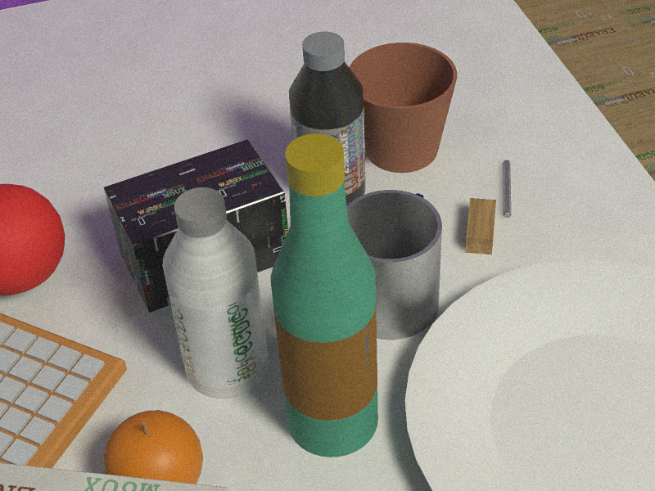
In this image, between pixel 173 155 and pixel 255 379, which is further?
pixel 173 155

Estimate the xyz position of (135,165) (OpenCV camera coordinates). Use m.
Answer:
(-0.159, -0.066, 0.920)

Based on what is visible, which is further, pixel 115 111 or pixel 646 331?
pixel 115 111

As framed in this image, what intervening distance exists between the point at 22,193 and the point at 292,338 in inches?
10.61

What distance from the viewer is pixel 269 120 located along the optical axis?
954 millimetres

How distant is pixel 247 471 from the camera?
706 mm

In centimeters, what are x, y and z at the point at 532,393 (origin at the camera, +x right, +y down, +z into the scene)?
(13.6, 9.8, 73.4)

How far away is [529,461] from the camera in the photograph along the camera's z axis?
697 mm

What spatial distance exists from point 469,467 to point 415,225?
18.1cm

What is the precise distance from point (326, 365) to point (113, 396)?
18.4 cm

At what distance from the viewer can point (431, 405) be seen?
0.714m

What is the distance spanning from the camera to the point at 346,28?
1047 mm

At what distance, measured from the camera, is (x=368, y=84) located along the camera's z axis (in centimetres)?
90.2

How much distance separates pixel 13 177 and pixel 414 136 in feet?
1.093

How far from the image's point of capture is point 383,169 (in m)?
0.903

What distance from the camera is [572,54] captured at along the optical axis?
246.3 cm

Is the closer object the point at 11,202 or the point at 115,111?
the point at 11,202
